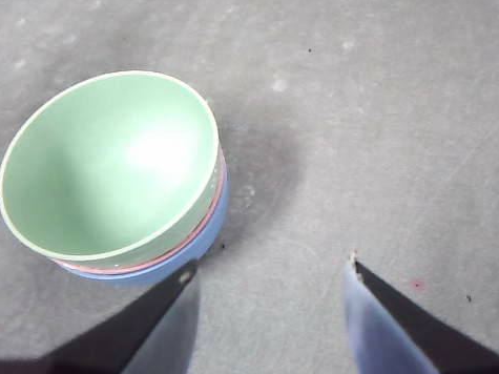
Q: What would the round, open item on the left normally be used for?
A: Holding or serving food.
Q: Quick check: fingertips to the green bowl near column 112, row 165, along the approach axis, how far? Answer in a sentence.
A: The green bowl near column 112, row 165 is 23.5 cm ahead.
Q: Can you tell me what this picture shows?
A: A pale green bowl sits on top of pink and blue ones on a worn grey surface, with two blurry gripper fingers at the bottom edge.
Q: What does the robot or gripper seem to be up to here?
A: It seems to be handling or stacking bowls on a grey surface.
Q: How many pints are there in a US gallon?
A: There are eight pints in a US gallon.
Q: The green bowl near column 112, row 165, relative to the gripper: left side or right side? Tell me briefly.
A: Should be left.
